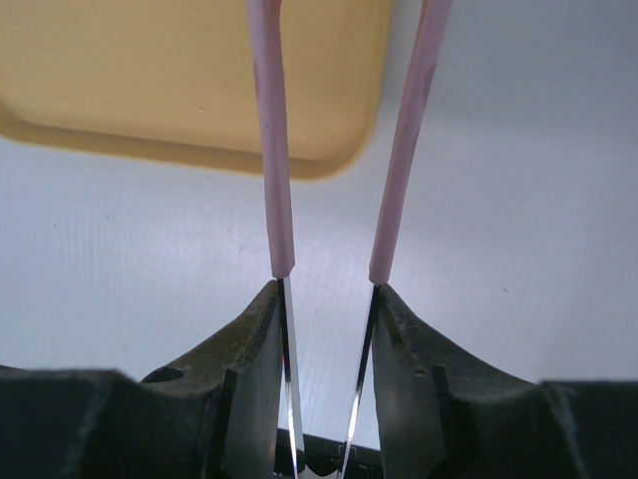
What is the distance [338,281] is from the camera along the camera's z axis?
0.831 ft

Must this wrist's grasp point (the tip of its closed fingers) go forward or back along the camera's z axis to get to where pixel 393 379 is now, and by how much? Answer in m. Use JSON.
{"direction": "back", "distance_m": 0.053}

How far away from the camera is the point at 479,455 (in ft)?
0.168

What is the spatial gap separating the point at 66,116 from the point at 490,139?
229 millimetres

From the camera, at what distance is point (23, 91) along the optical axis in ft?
0.788

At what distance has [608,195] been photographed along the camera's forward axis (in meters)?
0.211

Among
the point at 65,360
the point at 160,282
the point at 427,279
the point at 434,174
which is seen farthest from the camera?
the point at 65,360

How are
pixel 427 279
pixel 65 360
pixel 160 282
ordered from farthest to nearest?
1. pixel 65 360
2. pixel 160 282
3. pixel 427 279

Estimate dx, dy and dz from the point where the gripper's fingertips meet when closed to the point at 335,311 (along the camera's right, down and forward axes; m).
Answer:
(0.006, 0.027, 0.112)

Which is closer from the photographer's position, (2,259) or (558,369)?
(558,369)

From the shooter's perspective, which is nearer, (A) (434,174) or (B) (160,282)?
(A) (434,174)

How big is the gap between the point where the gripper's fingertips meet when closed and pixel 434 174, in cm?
10.4

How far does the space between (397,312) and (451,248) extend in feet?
0.446

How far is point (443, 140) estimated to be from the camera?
0.214 m

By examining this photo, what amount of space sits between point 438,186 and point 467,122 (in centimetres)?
3.5

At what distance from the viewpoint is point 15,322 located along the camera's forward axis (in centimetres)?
30.5

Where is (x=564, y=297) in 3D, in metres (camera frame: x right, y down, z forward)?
(0.138, 0.033, 0.235)

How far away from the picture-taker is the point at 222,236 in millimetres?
254

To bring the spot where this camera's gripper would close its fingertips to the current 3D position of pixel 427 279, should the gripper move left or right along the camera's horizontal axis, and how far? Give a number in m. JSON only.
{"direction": "right", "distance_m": 0.058}

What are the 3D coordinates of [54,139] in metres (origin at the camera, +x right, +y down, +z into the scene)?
(-0.148, -0.056, 0.245)

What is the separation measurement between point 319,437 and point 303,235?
153 mm

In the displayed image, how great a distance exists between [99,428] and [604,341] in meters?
0.279

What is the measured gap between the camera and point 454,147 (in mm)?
215

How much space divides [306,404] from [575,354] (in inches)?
6.78

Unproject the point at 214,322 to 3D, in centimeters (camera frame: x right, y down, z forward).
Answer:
(-6.7, 5.3, 27.9)

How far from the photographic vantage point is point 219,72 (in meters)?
0.220

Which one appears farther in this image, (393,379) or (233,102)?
(233,102)
